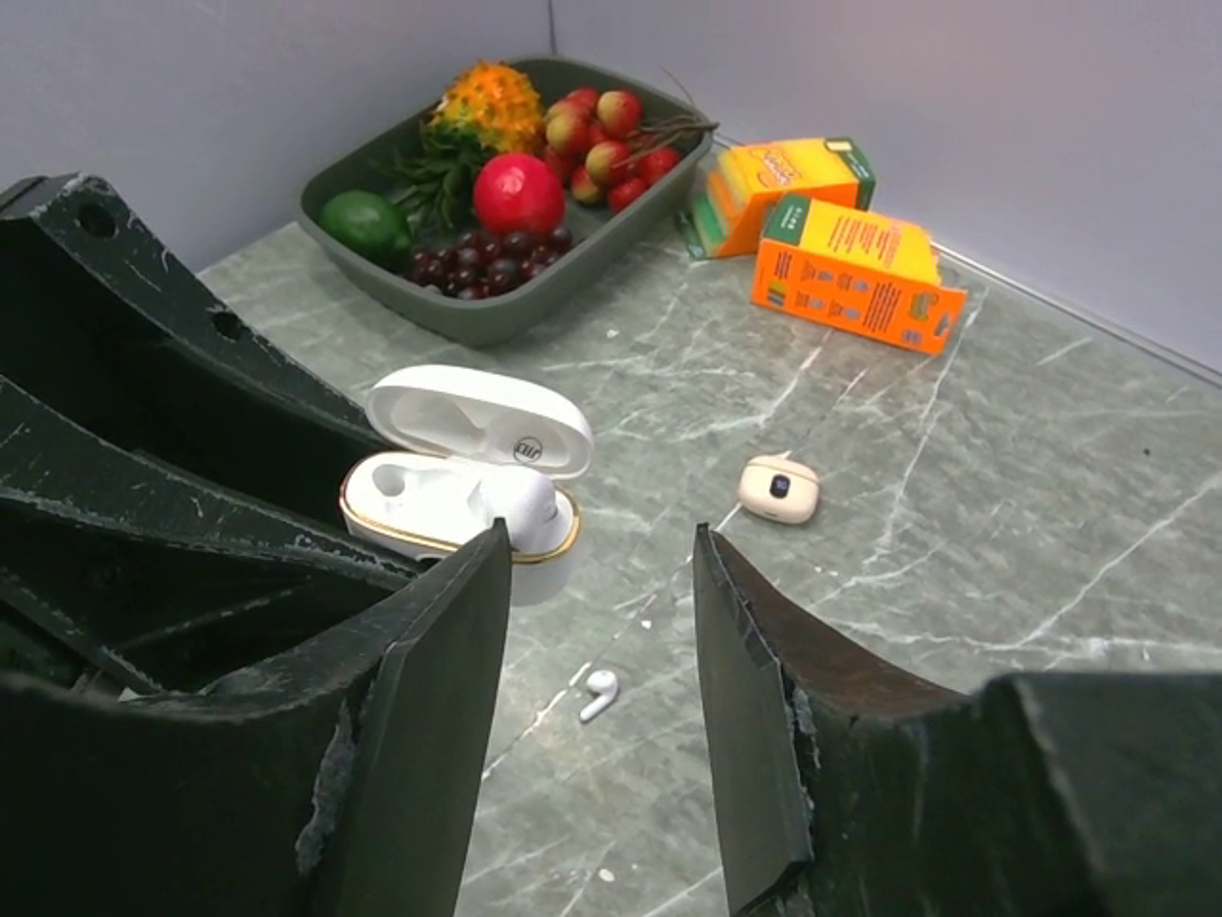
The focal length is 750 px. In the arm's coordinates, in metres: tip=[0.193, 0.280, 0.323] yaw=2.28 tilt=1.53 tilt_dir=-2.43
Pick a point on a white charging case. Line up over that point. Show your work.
White charging case: at (461, 421)
Where the gripper would land: (625, 849)
Error right in the image: about -0.033 m
Error up in the image: about 0.035 m
Image right, in the arm's axes = (cos(yaw), sin(yaw)) = (cos(2.28), sin(2.28)) = (-0.651, 0.759)
Image up, in the arm's axes = (-sin(yaw), cos(yaw)) = (-0.759, -0.651)
Move = error right * image right + error up * image up = -0.033 * (-0.651, 0.759) + 0.035 * (-0.759, -0.651) = (-0.005, -0.048) m
Goal = tip + move = (0.193, 0.280) + (-0.005, -0.048) = (0.188, 0.232) m
Distance to move = sqrt((-0.005)^2 + (-0.048)^2) = 0.048 m
Lined up to begin with (within 0.02 m)? 0.048 >= 0.02, so no
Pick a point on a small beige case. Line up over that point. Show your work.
Small beige case: at (778, 488)
Where the gripper would land: (625, 849)
Error right in the image: about 0.100 m
Error up in the image: about 0.217 m
Image right, in the arm's axes = (cos(yaw), sin(yaw)) = (cos(2.28), sin(2.28)) = (-0.651, 0.759)
Image up, in the arm's axes = (-sin(yaw), cos(yaw)) = (-0.759, -0.651)
Move = error right * image right + error up * image up = 0.100 * (-0.651, 0.759) + 0.217 * (-0.759, -0.651) = (-0.230, -0.065) m
Goal = tip + move = (0.193, 0.280) + (-0.230, -0.065) = (-0.037, 0.215) m
Distance to move = sqrt((-0.230)^2 + (-0.065)^2) = 0.239 m
Lined up to begin with (within 0.02 m)? 0.239 >= 0.02, so no
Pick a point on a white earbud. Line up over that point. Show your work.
White earbud: at (516, 495)
Where the gripper would land: (625, 849)
Error right in the image: about -0.018 m
Error up in the image: about 0.016 m
Image right, in the arm's axes = (cos(yaw), sin(yaw)) = (cos(2.28), sin(2.28)) = (-0.651, 0.759)
Image up, in the arm's axes = (-sin(yaw), cos(yaw)) = (-0.759, -0.651)
Move = error right * image right + error up * image up = -0.018 * (-0.651, 0.759) + 0.016 * (-0.759, -0.651) = (0.000, -0.024) m
Goal = tip + move = (0.193, 0.280) + (0.000, -0.024) = (0.193, 0.256) m
Distance to move = sqrt(0.000^2 + (-0.024)^2) = 0.024 m
Lined up to begin with (within 0.02 m)? 0.024 >= 0.02, so no
